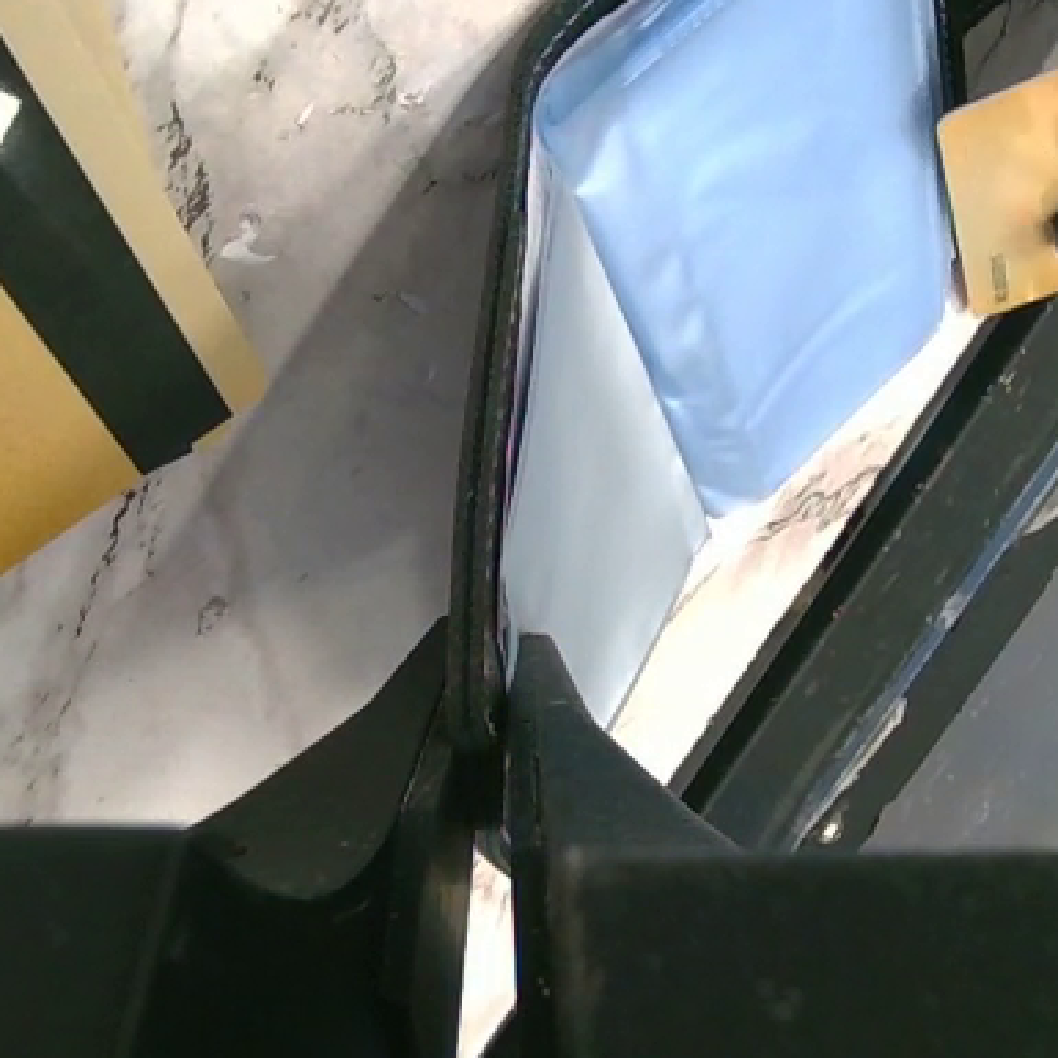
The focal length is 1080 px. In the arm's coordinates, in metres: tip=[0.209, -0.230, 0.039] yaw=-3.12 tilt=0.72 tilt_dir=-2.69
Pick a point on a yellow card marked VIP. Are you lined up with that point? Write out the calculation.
Yellow card marked VIP: pixel (1026, 147)
Going straight down, the gripper lands at: (385, 569)
Error right in the image ≈ 0.121 m
Error up in the image ≈ 0.048 m
Image right, in the arm's axes = (cos(yaw), sin(yaw)) = (cos(-3.12), sin(-3.12)) = (-1.000, -0.022)
Image up, in the arm's axes = (-sin(yaw), cos(yaw)) = (0.022, -1.000)
Move = error right · image right + error up · image up = 0.121 · (-1.000, -0.022) + 0.048 · (0.022, -1.000) = (-0.120, -0.051) m
Target = tip + move = (0.209, -0.230) + (-0.120, -0.051) = (0.089, -0.281) m
Distance to move = √((-0.120)² + (-0.051)²) = 0.130 m
Lined up (within 0.02 m)? 0.130 ≥ 0.02, so no
